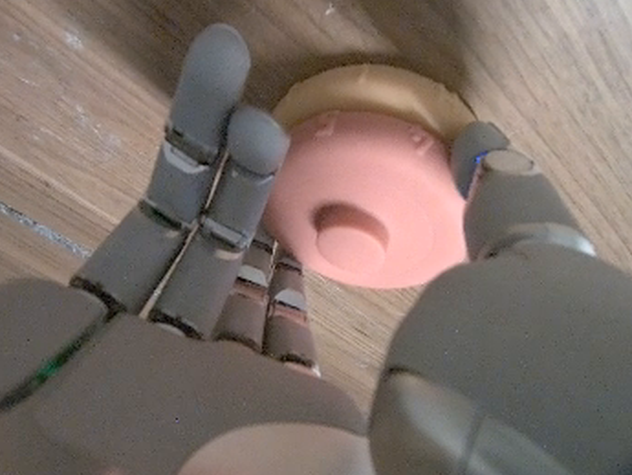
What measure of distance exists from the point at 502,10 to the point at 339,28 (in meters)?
0.048

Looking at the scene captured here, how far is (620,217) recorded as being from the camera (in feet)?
0.568

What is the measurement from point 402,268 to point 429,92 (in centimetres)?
5.6

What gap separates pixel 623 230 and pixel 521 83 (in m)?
0.081

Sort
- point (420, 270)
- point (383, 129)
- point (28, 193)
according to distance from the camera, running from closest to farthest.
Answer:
point (383, 129) → point (420, 270) → point (28, 193)

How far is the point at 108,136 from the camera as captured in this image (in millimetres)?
202

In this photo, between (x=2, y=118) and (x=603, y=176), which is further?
(x=2, y=118)

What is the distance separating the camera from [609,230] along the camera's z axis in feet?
0.589

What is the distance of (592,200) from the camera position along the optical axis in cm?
17.1

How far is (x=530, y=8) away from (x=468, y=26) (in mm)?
16

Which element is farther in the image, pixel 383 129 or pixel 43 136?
pixel 43 136

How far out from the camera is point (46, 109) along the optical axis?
0.197 metres

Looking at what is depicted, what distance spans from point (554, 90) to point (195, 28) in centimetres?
12.3

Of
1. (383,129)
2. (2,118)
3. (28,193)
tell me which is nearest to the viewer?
(383,129)

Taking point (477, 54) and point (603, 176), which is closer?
point (477, 54)

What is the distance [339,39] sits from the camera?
0.460 ft

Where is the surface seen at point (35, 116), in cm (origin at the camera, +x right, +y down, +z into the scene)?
(-14.9, -5.9, 20.2)

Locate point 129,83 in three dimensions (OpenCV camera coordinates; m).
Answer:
(-0.083, -0.062, 0.173)

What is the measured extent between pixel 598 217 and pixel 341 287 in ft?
0.436

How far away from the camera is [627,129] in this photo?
146mm

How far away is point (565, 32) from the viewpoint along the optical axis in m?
0.127

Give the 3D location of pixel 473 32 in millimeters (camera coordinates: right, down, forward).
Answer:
(47, -58, 131)

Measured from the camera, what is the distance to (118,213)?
25.5cm
